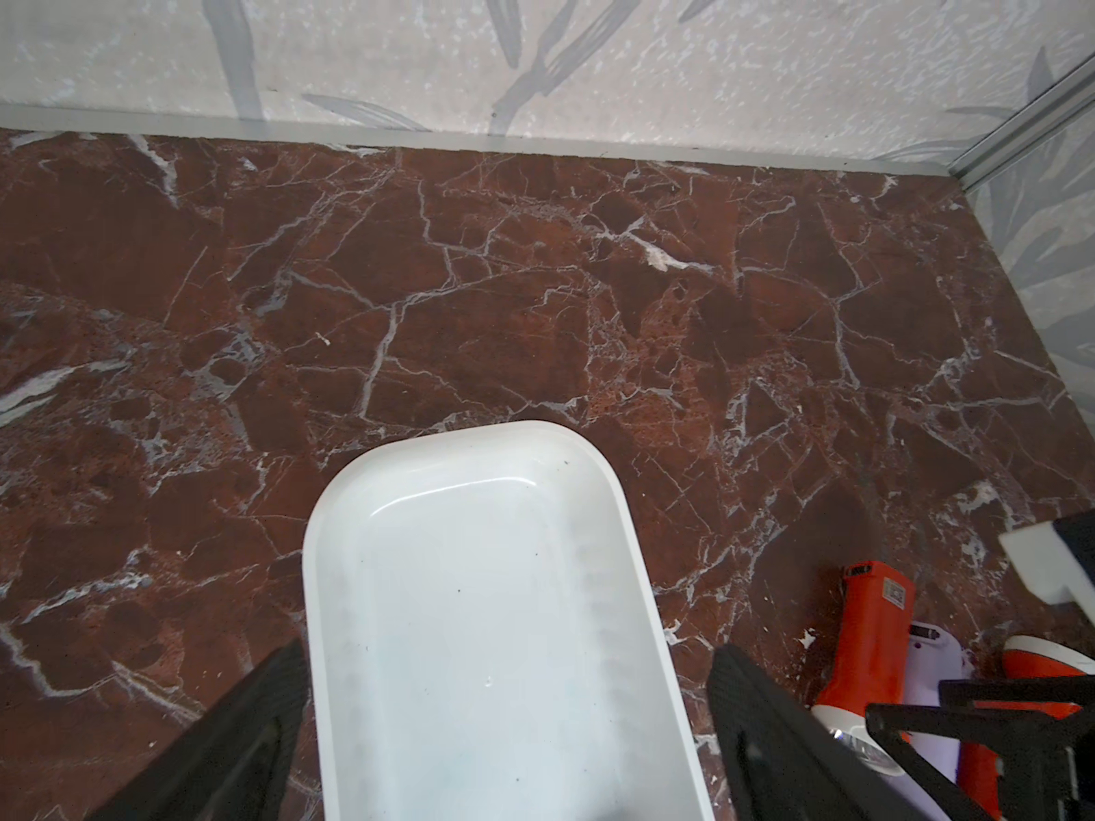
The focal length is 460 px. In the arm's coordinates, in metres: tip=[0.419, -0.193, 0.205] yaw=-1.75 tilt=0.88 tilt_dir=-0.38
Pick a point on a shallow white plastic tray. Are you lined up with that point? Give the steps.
Shallow white plastic tray: at (497, 702)
Going straight down, the gripper lands at: (429, 628)
Offset right in the picture ≈ 0.041 m
Offset up in the picture ≈ -0.037 m
Picture right, in the arm's axes = (cos(yaw), sin(yaw)) = (cos(-1.75), sin(-1.75)) = (-0.178, -0.984)
Picture up, in the arm's axes = (-sin(yaw), cos(yaw)) = (0.984, -0.178)
Move = offset right × picture right + offset up × picture up = 0.041 × (-0.178, -0.984) + (-0.037) × (0.984, -0.178) = (-0.044, -0.034) m
Goal = tip + move = (0.419, -0.193) + (-0.044, -0.034) = (0.375, -0.227) m
Distance to move = √((-0.044)² + (-0.034)²) = 0.056 m
Lined up (within 0.02 m)? 0.056 ≥ 0.02, so no
